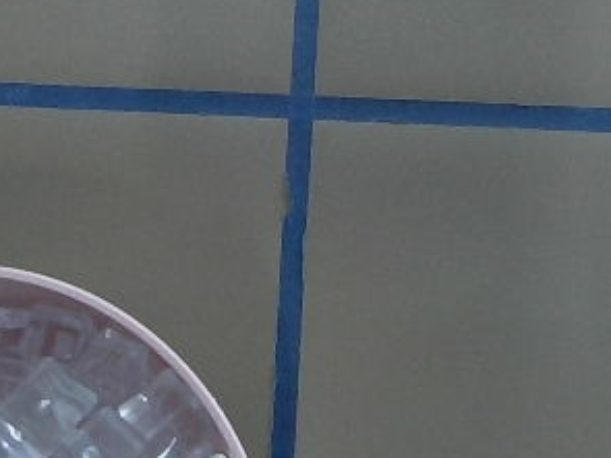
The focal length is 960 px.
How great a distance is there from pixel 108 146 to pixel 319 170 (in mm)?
90

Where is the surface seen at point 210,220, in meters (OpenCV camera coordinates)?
(-0.040, -0.004, 0.399)

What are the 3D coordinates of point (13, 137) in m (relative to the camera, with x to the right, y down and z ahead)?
(-0.124, -0.039, 0.401)

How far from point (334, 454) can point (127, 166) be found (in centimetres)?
14.5

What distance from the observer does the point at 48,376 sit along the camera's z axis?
0.339m

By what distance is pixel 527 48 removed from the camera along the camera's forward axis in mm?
400

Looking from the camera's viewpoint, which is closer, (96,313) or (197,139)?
(96,313)

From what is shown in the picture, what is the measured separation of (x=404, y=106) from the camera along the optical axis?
1.313 feet

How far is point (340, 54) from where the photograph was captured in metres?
0.401

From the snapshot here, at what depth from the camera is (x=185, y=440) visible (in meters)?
0.336

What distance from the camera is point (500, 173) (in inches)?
15.71

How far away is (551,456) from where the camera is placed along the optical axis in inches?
15.57

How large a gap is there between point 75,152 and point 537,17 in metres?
0.202

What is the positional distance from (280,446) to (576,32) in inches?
8.27

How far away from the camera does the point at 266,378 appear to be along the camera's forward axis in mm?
396

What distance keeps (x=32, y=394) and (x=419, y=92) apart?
195 mm

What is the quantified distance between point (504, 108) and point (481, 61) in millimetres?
22

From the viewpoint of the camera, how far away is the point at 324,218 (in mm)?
399

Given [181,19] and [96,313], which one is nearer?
[96,313]

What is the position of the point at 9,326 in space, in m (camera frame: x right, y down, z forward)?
(-0.107, 0.035, 0.344)
